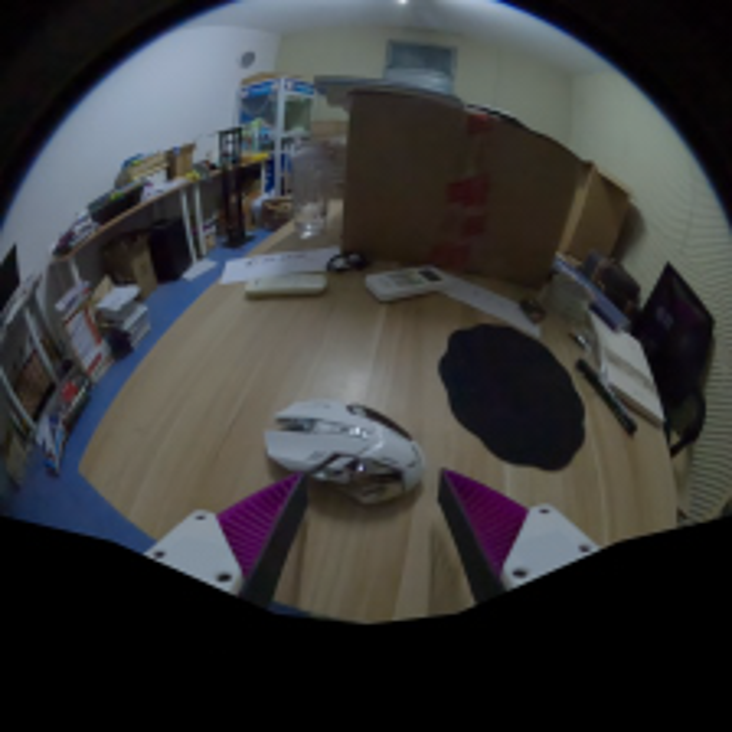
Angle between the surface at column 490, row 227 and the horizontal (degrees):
88°
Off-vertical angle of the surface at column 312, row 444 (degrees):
69°
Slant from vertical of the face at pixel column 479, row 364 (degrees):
89°
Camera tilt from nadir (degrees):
44°
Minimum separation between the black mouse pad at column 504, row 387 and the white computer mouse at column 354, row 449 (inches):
2.9 inches
